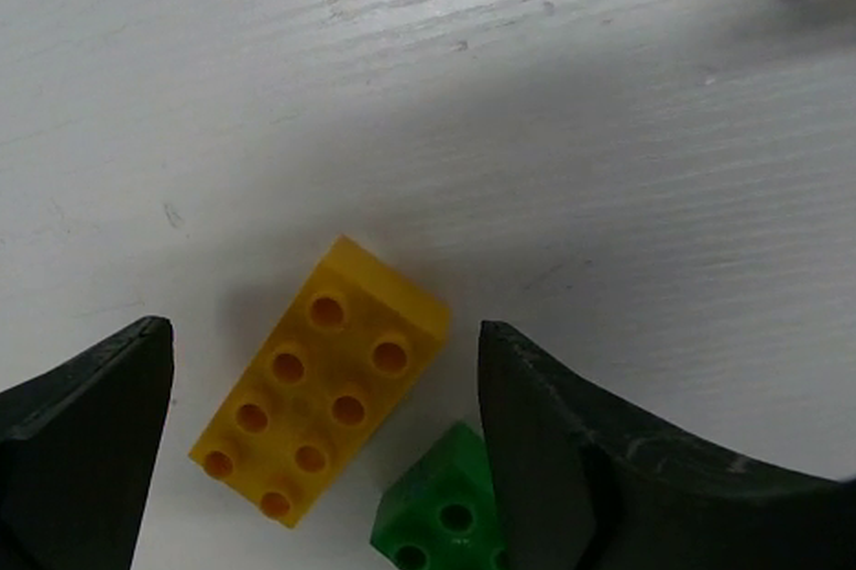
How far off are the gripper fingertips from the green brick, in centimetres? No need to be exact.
That's about 5 cm.
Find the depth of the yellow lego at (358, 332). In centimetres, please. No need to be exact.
Maybe 15 cm.
